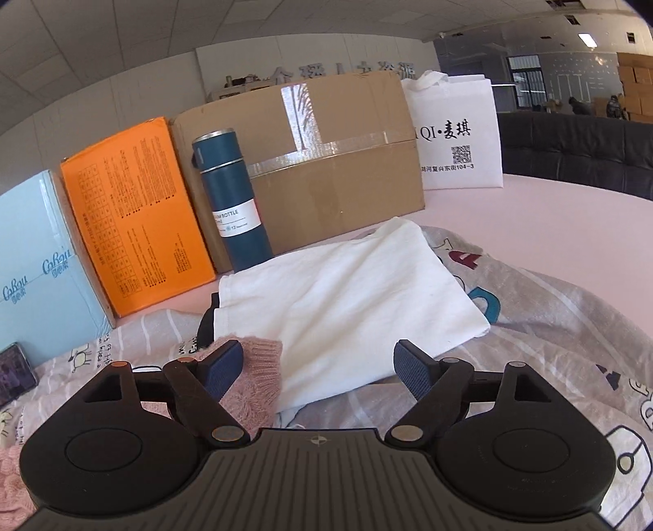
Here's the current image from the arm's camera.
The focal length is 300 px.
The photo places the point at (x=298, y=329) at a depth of 22.9 centimetres.
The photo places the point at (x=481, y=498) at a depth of 3.6 centimetres.
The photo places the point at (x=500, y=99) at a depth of 461.7 centimetres.
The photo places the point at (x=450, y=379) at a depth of 7.8 centimetres.
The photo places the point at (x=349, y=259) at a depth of 28.7 centimetres.
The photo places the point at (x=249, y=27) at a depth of 285.4 centimetres.
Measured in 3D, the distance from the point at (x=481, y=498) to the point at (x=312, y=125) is 50.1 centimetres.
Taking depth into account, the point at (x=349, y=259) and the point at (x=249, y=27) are 409.1 centimetres apart.
